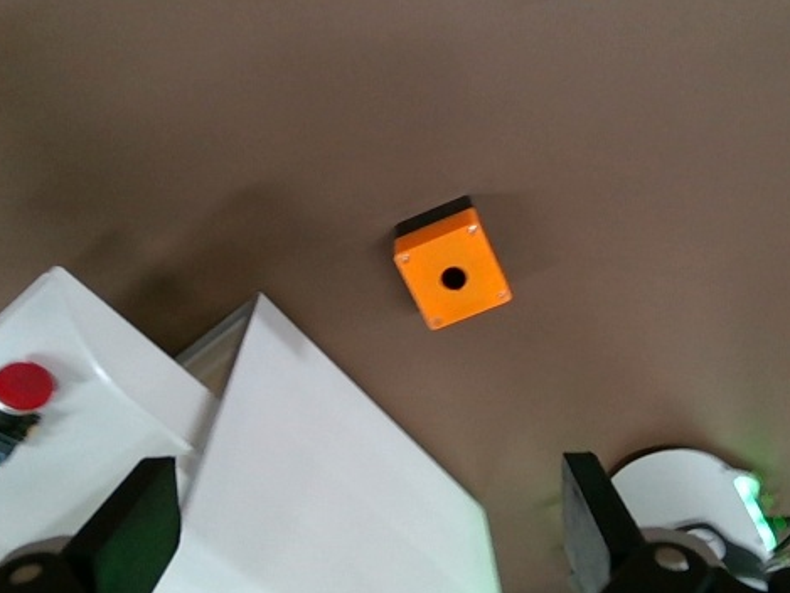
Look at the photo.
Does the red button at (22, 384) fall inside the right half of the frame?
no

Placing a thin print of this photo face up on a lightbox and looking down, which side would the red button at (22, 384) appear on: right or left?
left

